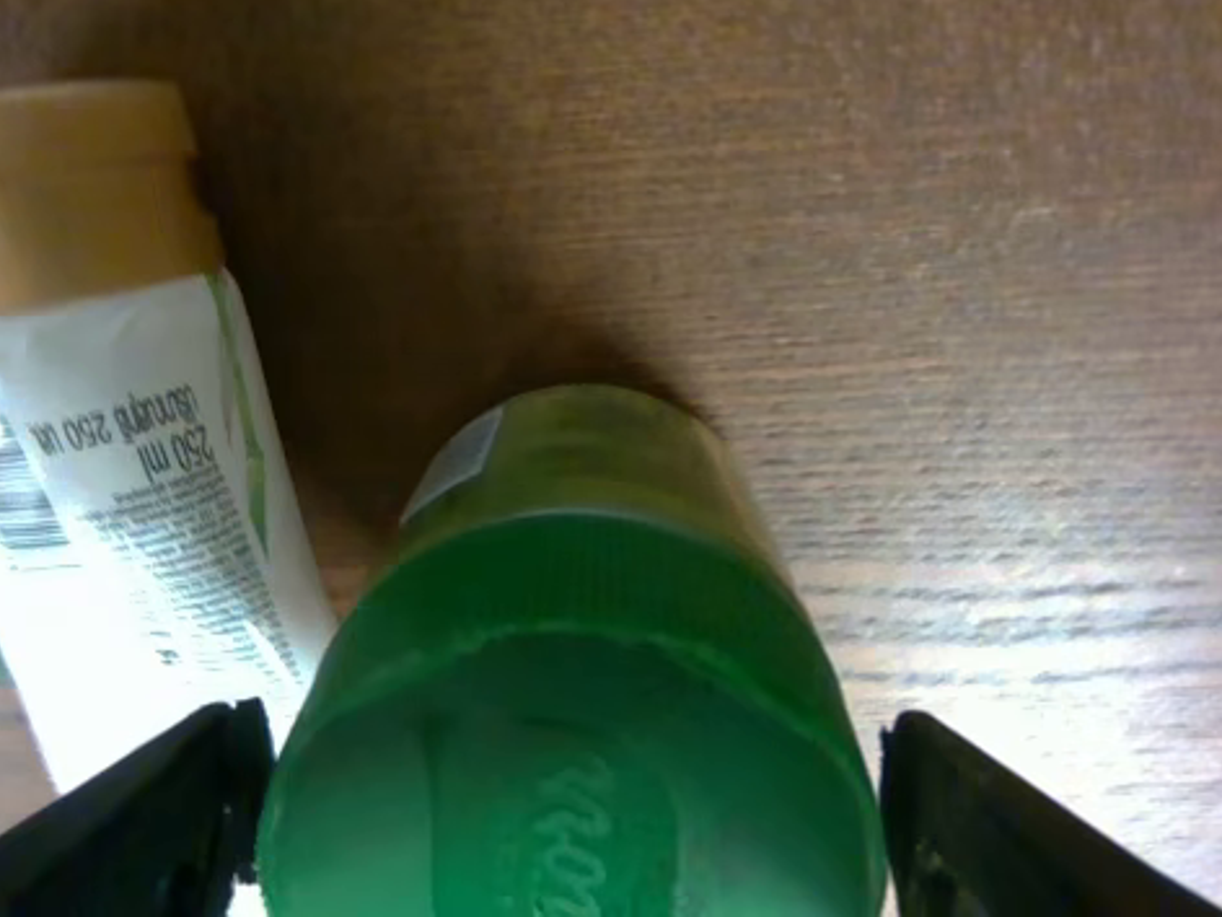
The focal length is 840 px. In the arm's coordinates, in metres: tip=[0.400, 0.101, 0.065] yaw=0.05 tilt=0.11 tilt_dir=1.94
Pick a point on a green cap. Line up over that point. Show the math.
Green cap: at (565, 685)
Where the gripper would land: (555, 756)
Offset right in the picture ≈ 0.002 m
Offset up in the picture ≈ 0.017 m
Picture right, in the arm's axes = (cos(yaw), sin(yaw)) = (cos(0.05), sin(0.05)) = (0.999, 0.050)
Picture up, in the arm's axes = (-sin(yaw), cos(yaw)) = (-0.050, 0.999)
Move = offset right × picture right + offset up × picture up = 0.002 × (0.999, 0.050) + 0.017 × (-0.050, 0.999) = (0.001, 0.017) m
New position = tip + move = (0.400, 0.101) + (0.001, 0.017) = (0.401, 0.118) m
Distance to move = √(0.001² + 0.017²) = 0.017 m
Lined up already (within 0.02 m)? 0.017 < 0.02, so yes
